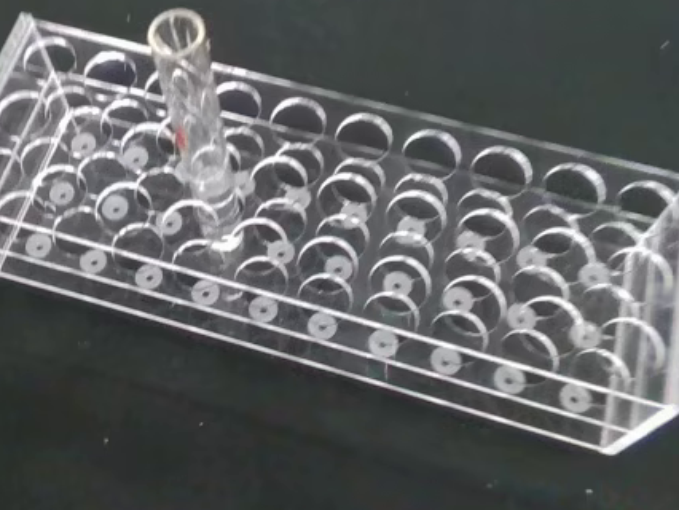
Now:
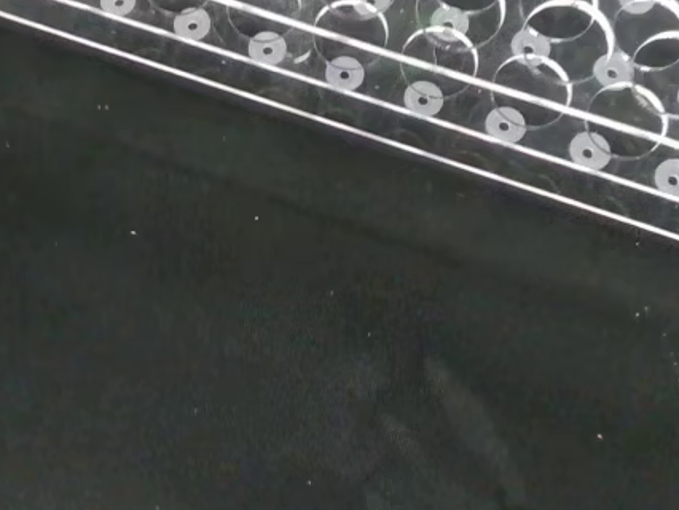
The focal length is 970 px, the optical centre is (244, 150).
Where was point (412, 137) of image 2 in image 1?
[318, 357]
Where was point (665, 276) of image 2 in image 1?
[507, 454]
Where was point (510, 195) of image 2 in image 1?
[392, 397]
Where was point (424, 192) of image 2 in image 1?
[326, 397]
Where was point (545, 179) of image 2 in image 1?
[415, 384]
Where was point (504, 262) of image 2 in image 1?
[388, 449]
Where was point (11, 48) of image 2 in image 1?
[12, 302]
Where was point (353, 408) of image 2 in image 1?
out of view
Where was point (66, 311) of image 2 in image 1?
[55, 508]
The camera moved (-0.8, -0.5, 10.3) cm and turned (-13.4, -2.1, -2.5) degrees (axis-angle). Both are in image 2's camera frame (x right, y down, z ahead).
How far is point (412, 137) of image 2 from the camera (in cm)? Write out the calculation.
In image 1: (318, 357)
Lens distortion: small
Corrected for the turn = (318, 357) rotated by (13.4, 2.1, 2.5) degrees = (348, 131)
Disparity in x = 348 - 412 = -64 px
Pixels from centre = 348 - 244 = 104 px
Depth = (focal length * move right - pixels from centre * move ahead) / disparity = (970 * (-0.8) - 104 * 10.3) / (-64) = (-776 - 1071.2) / (-64) = -1847.2 / (-64) = 28.9 cm
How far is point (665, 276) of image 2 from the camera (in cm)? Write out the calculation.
In image 1: (507, 454)
Lens distortion: small
Corrected for the turn = (507, 454) rotated by (13.4, 2.1, 2.5) degrees = (525, 231)
Disparity in x = 525 - 665 = -140 px
Pixels from centre = 525 - 244 = 281 px
Depth = (focal length * move right - pixels from centre * move ahead) / disparity = (970 * (-0.8) - 281 * 10.3) / (-140) = (-776 - 2894.3) / (-140) = -3670.3 / (-140) = 26.2 cm
